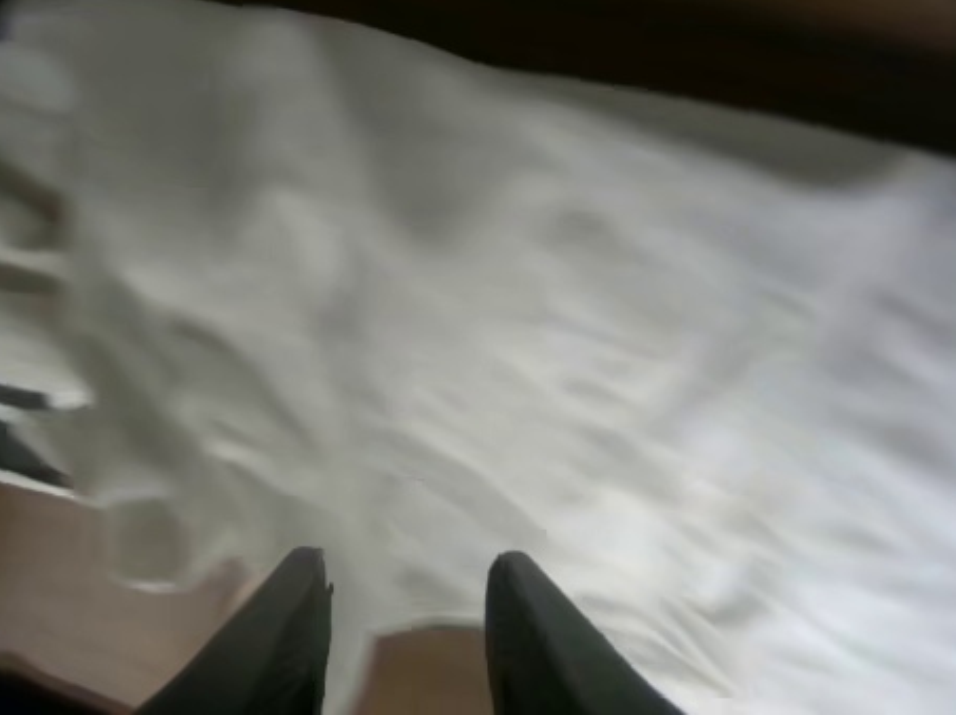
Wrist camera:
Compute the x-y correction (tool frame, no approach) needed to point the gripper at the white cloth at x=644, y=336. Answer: right by 2.2 inches and up by 0.1 inches
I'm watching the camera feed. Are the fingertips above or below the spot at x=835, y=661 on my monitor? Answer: above
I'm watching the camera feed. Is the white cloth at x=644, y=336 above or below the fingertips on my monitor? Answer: above
